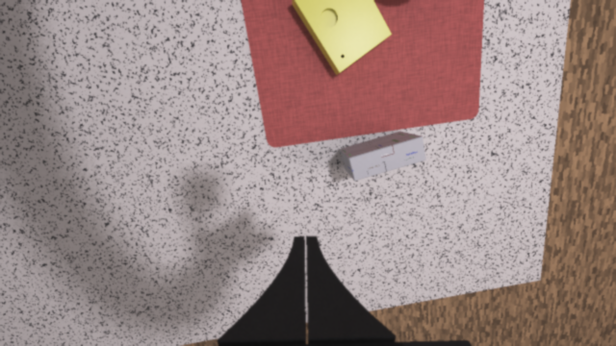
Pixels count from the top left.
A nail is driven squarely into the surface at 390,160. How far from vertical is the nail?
Approximately 0 deg
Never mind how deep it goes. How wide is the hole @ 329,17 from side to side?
Approximately 0.7 in
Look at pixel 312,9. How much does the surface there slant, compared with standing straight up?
Approximately 90 deg
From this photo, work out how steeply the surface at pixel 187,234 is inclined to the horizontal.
Approximately 0 deg
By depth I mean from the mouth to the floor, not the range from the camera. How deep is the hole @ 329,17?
Approximately 0.2 in
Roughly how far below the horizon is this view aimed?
Approximately 75 deg
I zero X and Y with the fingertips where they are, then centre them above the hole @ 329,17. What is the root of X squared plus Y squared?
Approximately 6.4 in
